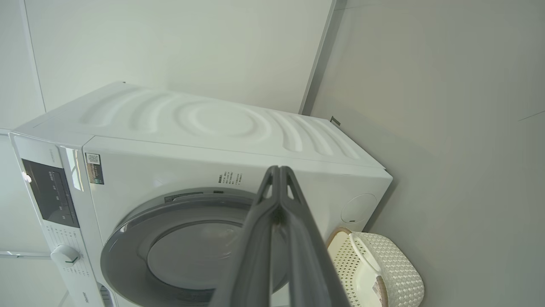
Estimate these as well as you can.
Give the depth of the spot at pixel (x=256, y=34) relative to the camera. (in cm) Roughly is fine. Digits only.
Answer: 78
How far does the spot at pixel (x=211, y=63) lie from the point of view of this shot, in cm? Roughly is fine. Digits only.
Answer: 80
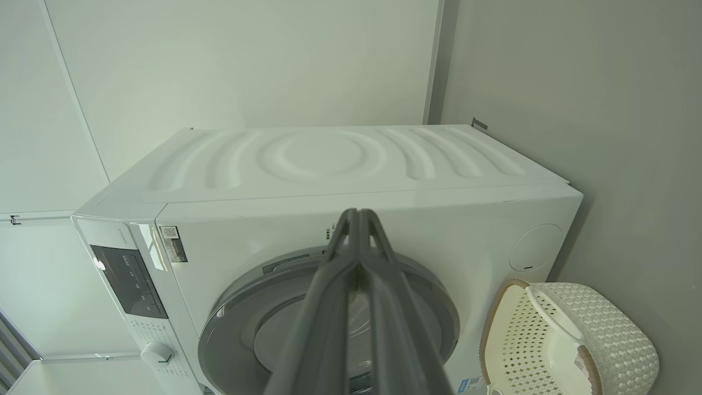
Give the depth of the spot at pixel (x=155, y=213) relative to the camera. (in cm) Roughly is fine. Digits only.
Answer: 33
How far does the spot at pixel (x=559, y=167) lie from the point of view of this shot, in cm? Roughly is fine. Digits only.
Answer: 50
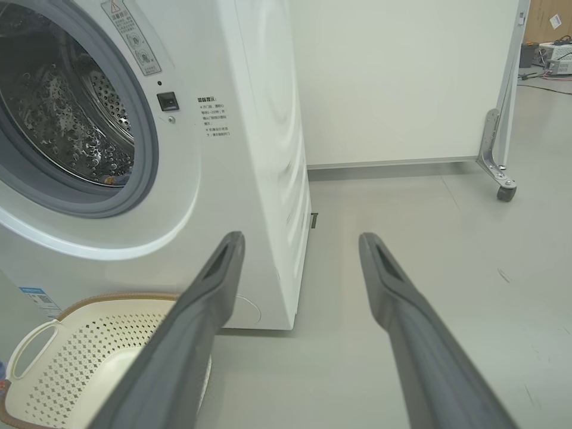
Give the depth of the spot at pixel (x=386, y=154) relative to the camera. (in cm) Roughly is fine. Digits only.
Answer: 94
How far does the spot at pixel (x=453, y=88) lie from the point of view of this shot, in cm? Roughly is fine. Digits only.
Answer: 82
